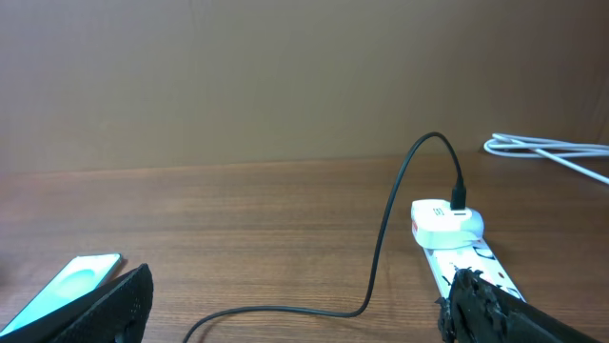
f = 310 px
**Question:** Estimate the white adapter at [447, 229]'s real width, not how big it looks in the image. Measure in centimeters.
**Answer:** 7.2

